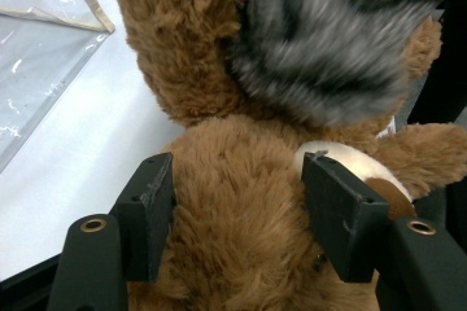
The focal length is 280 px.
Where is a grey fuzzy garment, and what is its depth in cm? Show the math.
Location: (318, 64)
Endpoints: (231, 62), (402, 62)
Size in the image = 402 - 231 = 171 px
Real size ≈ 6.6 cm
Distance from the camera = focal length * real size / size in the image = 280 * 6.6 / 171 = 10.8 cm
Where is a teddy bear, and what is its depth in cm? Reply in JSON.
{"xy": [280, 75], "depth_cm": 11.5}
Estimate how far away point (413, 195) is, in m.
0.168
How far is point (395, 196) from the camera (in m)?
0.086
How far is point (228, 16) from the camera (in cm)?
11.6
